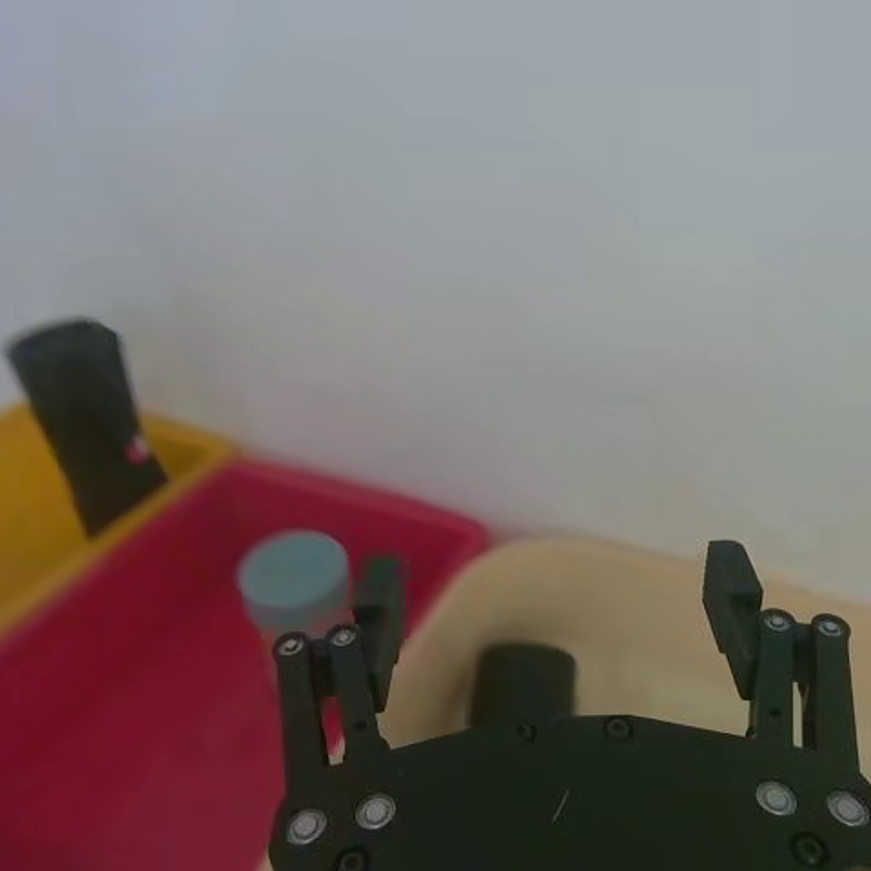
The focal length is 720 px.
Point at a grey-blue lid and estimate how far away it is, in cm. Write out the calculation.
Pixel: (294, 576)
Edges: (244, 597), (347, 562)
Size in the image = √((347 − 244)² + (597 − 562)²) = 109 px
True size ≈ 4.8 cm
Depth = focal length × true size ÷ size in the image = 720 × 4.8 ÷ 109 = 31.7 cm
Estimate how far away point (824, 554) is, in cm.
32.2
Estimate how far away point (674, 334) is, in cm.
30.1
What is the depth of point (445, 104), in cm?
29.3
